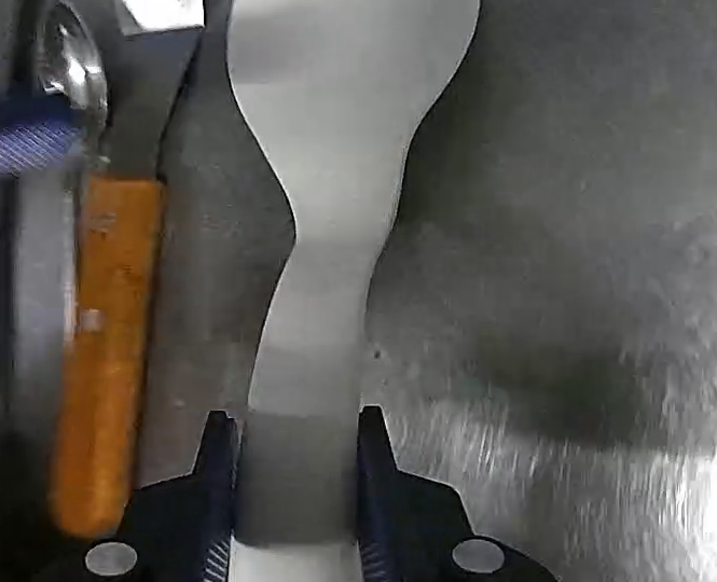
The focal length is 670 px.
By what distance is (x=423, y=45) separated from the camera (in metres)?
0.153

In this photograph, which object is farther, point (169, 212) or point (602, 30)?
point (169, 212)

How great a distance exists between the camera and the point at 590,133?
151mm

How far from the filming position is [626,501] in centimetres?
14.9

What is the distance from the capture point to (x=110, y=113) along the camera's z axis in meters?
0.212

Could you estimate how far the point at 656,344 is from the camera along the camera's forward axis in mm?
146

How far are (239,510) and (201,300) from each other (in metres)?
0.103

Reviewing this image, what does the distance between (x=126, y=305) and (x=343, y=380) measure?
0.102 m

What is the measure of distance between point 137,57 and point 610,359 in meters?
0.174

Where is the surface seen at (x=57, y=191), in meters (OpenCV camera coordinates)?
(-0.110, -0.036, 0.225)

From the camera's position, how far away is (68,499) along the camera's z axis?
198 millimetres

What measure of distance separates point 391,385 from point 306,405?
2.35 inches

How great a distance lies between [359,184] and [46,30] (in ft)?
0.510

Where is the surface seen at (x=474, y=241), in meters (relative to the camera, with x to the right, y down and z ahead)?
(0.029, -0.012, 0.164)

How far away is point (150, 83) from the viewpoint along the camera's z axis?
0.205 metres

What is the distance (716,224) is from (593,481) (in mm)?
67

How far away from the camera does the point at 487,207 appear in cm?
16.2

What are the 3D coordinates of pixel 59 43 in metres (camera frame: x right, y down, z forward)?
(-0.107, -0.089, 0.211)

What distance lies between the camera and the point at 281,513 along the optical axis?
104mm

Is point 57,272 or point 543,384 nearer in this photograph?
point 543,384

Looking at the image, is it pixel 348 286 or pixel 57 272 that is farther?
pixel 57 272
